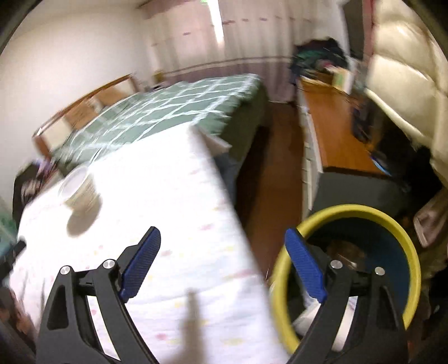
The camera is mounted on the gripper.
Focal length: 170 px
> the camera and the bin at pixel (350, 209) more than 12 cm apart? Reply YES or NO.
YES
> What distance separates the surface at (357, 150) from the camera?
48 cm
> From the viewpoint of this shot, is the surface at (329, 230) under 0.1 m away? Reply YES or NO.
NO
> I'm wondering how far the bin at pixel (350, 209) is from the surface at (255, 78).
182 cm
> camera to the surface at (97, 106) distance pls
179 cm
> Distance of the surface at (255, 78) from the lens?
158 cm
